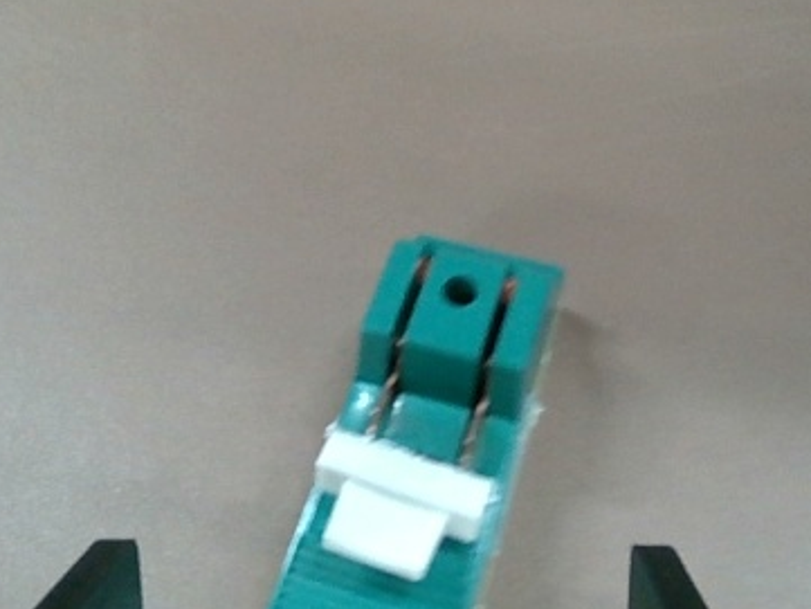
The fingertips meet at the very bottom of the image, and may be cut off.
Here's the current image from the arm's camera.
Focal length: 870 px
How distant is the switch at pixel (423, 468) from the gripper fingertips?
3.2 cm
